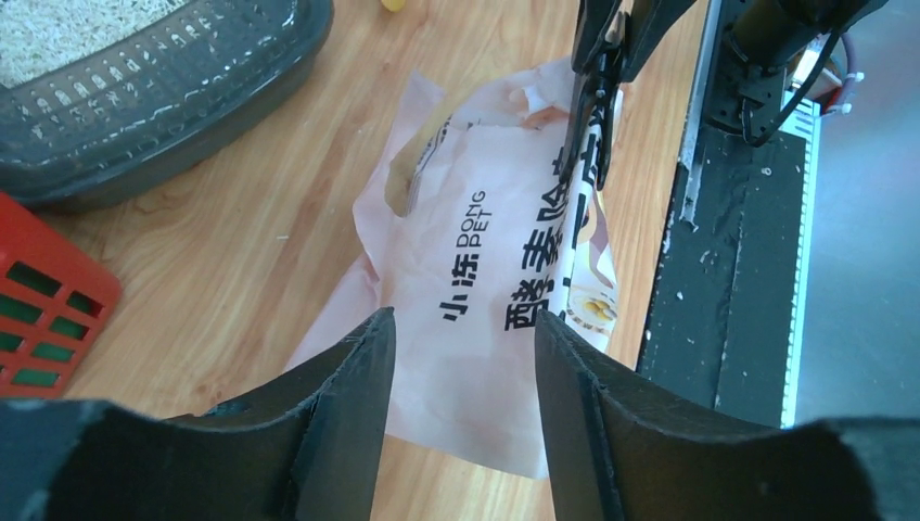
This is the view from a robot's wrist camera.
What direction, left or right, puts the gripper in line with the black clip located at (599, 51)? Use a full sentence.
Relative to the end effector, the black clip located at (599, 51) falls on the right.

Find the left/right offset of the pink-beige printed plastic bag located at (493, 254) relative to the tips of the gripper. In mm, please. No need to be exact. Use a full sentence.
The left-right offset of the pink-beige printed plastic bag located at (493, 254) with respect to the end effector is 12mm to the right.

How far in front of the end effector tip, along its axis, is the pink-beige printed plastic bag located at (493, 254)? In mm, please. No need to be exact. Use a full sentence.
The forward distance from the fingertips along the approach axis to the pink-beige printed plastic bag located at (493, 254) is 49mm.

